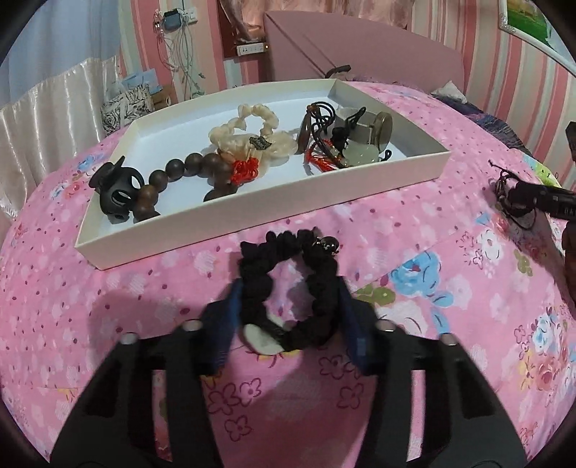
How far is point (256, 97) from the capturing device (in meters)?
0.288

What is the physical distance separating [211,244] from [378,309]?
111 mm

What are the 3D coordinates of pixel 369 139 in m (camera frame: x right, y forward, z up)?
(0.078, 0.189, 0.086)

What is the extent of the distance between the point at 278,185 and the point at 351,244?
0.060 m

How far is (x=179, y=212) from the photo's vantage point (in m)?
0.119

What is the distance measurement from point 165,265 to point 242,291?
0.067 m

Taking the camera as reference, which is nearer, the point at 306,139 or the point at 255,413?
the point at 255,413

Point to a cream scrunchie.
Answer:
(248,133)

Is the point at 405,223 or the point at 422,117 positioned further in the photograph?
the point at 422,117

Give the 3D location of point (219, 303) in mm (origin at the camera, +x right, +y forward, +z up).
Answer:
(-29, 89, -32)

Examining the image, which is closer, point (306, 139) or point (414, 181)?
point (414, 181)

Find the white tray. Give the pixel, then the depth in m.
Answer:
(251, 205), 0.134 m

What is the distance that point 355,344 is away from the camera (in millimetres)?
70

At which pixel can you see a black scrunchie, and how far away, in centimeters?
(320, 287), 10.7 centimeters

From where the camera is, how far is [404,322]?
0.339ft

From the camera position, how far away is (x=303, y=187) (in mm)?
138

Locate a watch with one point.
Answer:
(374, 126)

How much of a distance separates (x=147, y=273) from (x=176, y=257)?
25mm

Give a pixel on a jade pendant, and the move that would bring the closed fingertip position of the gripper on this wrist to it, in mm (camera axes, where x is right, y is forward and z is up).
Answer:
(356, 153), offset (64, 60, 106)

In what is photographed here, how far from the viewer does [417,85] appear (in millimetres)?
1221

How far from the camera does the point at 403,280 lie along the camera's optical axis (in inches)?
4.74

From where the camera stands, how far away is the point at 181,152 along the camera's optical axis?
223mm
